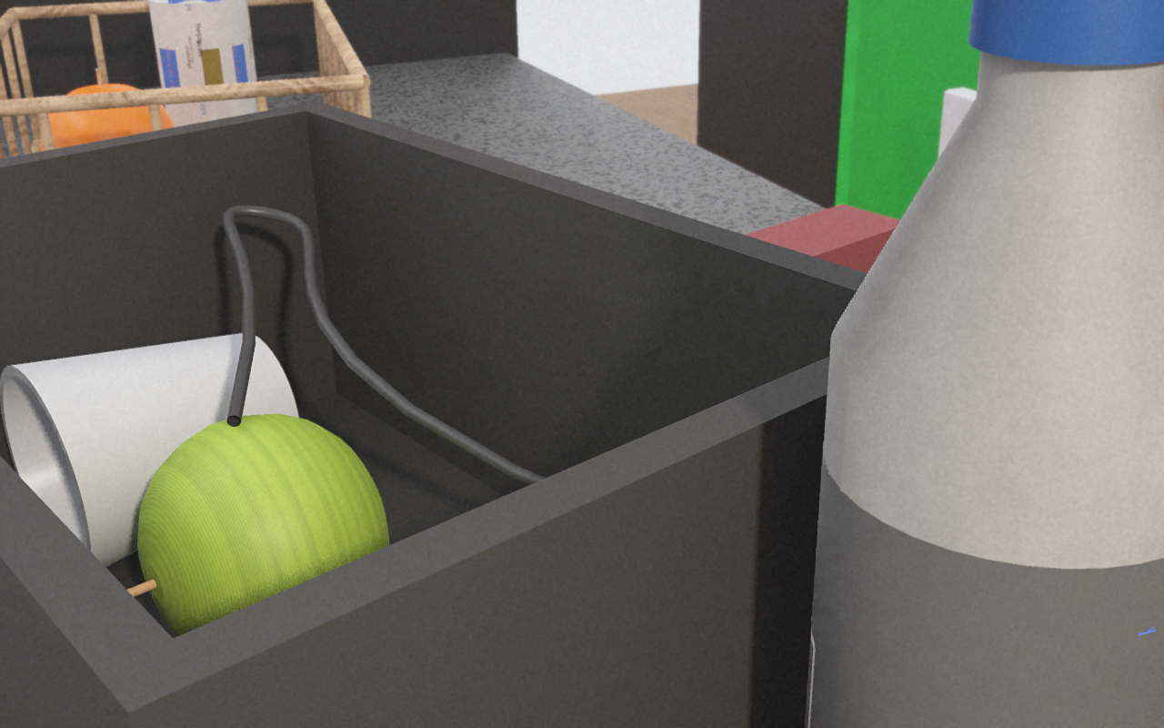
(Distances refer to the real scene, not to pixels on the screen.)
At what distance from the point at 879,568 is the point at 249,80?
0.716 m

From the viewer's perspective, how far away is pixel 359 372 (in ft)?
1.226

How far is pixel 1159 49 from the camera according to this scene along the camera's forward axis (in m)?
0.175

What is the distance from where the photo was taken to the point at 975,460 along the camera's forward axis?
185 mm

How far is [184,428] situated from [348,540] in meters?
0.087

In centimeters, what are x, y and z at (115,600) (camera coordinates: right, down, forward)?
(-6.9, 3.5, 18.9)

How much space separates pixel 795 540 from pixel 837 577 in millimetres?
42

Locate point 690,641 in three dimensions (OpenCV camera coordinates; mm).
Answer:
(21, 53, 243)

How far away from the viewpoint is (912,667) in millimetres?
204

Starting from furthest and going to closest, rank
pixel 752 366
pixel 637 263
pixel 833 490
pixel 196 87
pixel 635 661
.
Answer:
pixel 196 87
pixel 637 263
pixel 752 366
pixel 635 661
pixel 833 490

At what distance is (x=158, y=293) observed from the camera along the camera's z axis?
0.462 metres

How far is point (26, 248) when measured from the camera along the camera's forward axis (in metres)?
0.426

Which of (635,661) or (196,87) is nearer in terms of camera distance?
(635,661)

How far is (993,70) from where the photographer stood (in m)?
0.186

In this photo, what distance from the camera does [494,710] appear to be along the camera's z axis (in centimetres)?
21.3

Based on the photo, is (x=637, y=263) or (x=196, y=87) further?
(x=196, y=87)

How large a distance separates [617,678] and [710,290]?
13.2cm

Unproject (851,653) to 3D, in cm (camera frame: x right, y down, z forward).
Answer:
(4.5, 4.9, 21.5)

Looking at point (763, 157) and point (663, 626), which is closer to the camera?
point (663, 626)

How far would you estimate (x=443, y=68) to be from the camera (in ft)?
3.770

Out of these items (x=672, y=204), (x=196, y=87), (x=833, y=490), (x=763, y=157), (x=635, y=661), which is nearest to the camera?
(x=833, y=490)

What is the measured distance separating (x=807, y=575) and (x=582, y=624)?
0.063m

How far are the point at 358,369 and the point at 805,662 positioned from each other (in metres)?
0.164
